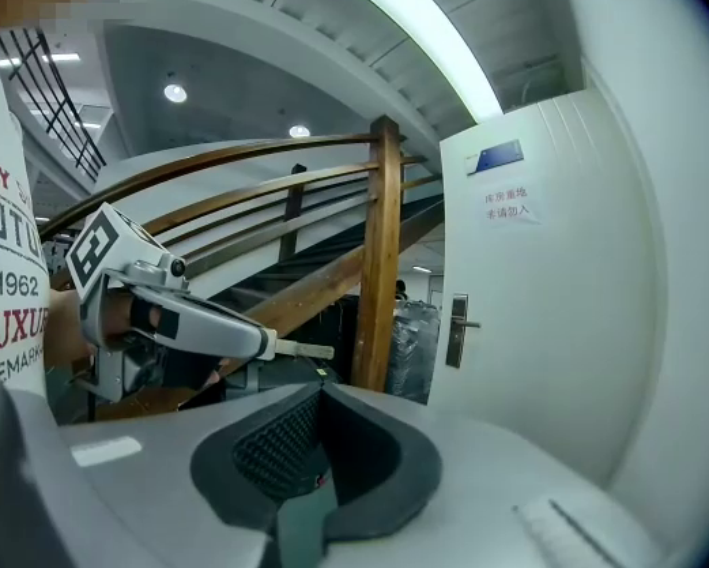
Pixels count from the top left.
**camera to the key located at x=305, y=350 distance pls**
149 mm

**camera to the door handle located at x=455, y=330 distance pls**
945 mm

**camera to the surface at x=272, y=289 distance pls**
1633 mm

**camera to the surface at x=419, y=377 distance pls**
1732 mm

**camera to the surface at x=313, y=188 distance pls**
2536 mm

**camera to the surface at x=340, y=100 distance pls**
1141 mm

